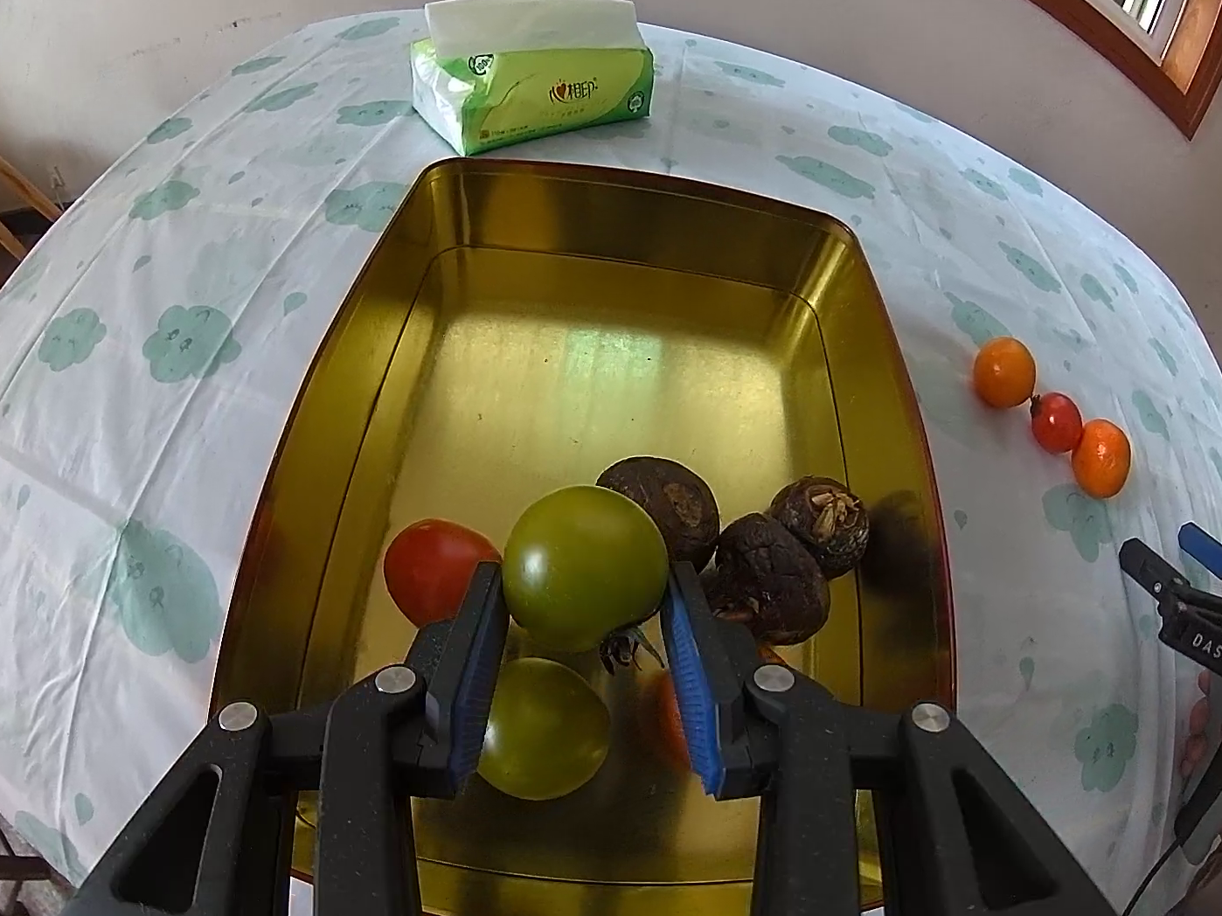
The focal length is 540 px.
Suppose a depth sensor's output is colored so far things are bright and near things are dark. Which of the red tomato at <433, 576> or the green tissue pack shows up darker? -> the red tomato
A graduated filter darkens the photo progressively toward its bottom edge. Which of the green tomato at <586, 567> or the green tissue pack gets darkened more? -> the green tomato
